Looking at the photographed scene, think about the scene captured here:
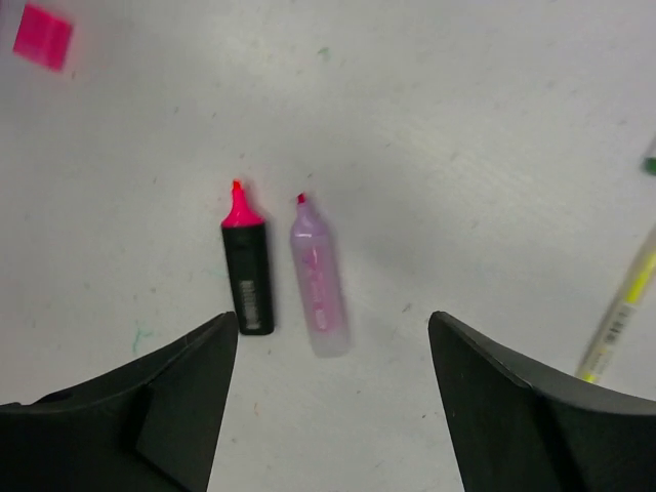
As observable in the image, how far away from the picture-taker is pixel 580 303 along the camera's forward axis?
23.8 centimetres

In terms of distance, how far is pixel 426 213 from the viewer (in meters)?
0.238

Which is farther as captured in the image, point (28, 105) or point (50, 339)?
point (50, 339)

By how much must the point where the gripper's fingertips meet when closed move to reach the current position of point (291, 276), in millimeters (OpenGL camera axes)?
(-27, 3, -108)

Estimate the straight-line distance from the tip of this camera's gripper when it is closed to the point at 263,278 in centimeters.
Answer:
10.7

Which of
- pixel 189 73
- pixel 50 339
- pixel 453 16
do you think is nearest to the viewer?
pixel 453 16

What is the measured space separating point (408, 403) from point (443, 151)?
16.2 cm

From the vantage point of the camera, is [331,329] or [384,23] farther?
[331,329]

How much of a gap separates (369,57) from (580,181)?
0.137 metres

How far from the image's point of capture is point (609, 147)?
21.7 cm

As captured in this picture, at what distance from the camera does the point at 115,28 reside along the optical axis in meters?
0.237

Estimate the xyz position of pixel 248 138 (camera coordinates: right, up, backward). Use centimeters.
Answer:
(-5.3, 6.8, -24.1)

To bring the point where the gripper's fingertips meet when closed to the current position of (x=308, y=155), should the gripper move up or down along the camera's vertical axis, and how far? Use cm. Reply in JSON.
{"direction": "up", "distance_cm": 7.5}

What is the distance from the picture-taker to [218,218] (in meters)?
0.255

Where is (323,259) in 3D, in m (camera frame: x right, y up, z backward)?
(-0.008, -0.004, -0.246)

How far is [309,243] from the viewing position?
24.1cm

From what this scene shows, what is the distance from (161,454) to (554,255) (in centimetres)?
22.6

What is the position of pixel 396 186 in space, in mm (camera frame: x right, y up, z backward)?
(35, 39, -236)

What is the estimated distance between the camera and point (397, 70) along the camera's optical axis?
223 mm

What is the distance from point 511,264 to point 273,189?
0.150 m

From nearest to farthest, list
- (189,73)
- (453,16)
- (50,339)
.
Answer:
(453,16) < (189,73) < (50,339)

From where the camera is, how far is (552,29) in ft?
0.684

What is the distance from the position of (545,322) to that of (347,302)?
0.396ft

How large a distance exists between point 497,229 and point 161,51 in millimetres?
224

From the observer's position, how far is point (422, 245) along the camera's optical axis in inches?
9.53

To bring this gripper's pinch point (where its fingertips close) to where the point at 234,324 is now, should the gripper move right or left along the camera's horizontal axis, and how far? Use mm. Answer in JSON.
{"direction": "left", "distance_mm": 34}
